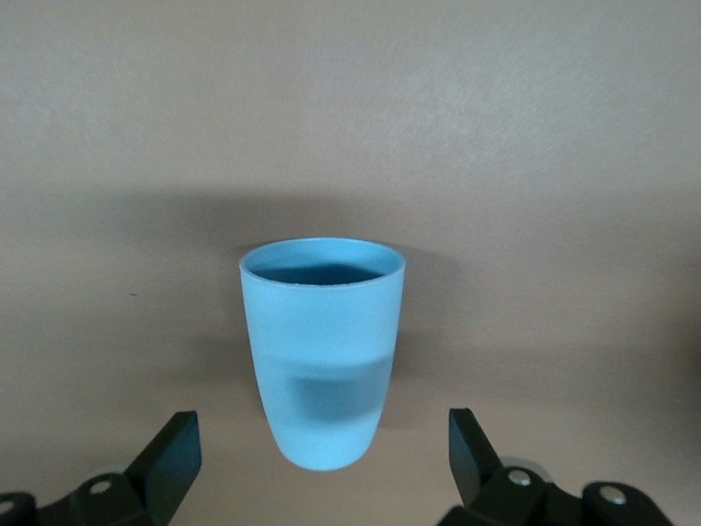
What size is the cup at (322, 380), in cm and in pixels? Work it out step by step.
True span ≈ 12.6 cm
Opposite edges: (322, 238), (322, 469)
Span in pixels = 469 - 238 = 231 px
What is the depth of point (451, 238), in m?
0.237
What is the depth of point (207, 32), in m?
0.215
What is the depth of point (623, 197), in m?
0.228
